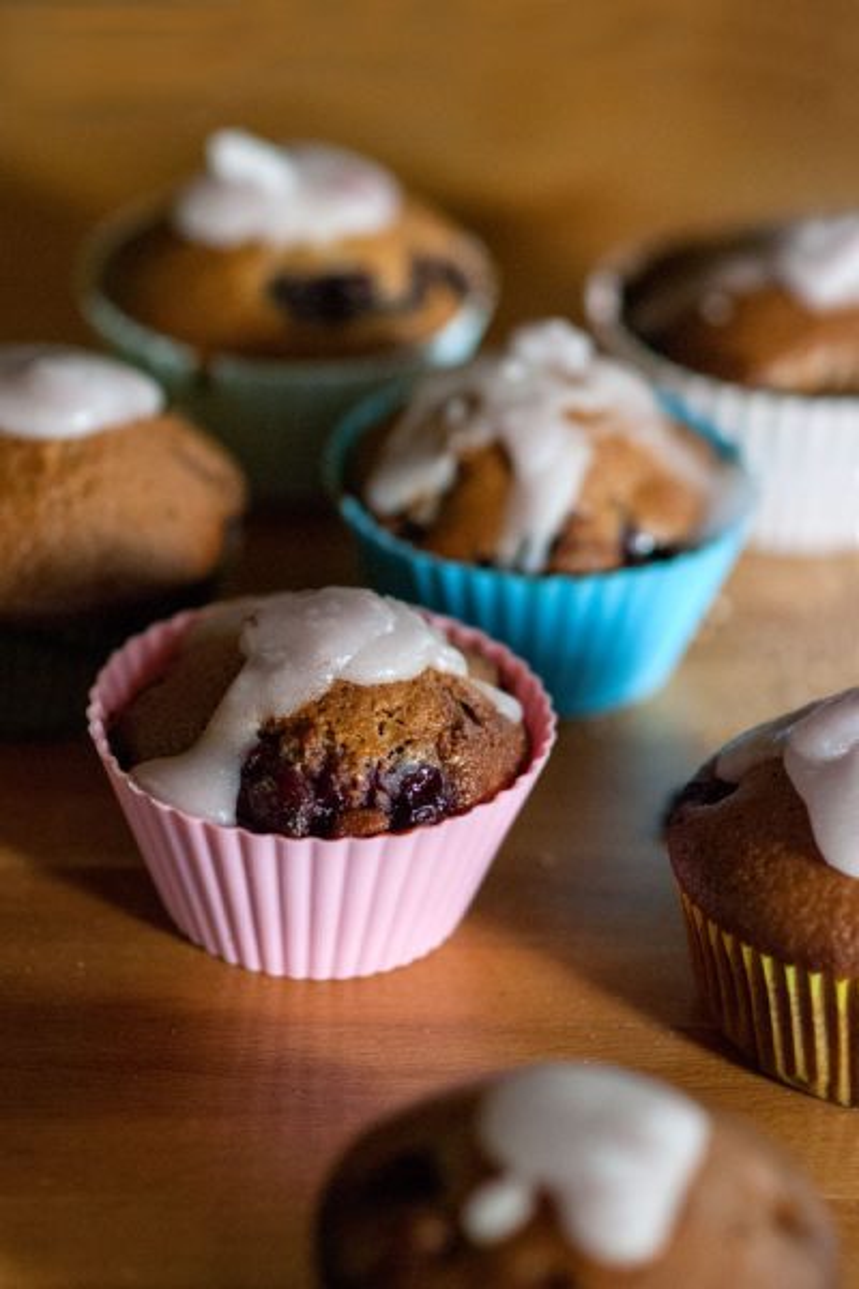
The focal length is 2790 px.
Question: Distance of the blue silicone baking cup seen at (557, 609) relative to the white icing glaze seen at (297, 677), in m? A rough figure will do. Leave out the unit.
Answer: 0.08

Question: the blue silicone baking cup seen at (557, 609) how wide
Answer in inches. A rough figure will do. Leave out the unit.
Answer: 3

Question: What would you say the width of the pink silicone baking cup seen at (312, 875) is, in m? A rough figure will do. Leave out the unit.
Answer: 0.06

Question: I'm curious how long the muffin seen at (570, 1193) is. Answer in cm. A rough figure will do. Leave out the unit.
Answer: 6

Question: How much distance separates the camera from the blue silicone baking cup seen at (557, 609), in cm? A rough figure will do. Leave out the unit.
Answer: 50

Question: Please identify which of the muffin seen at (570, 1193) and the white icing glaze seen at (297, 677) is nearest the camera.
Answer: muffin

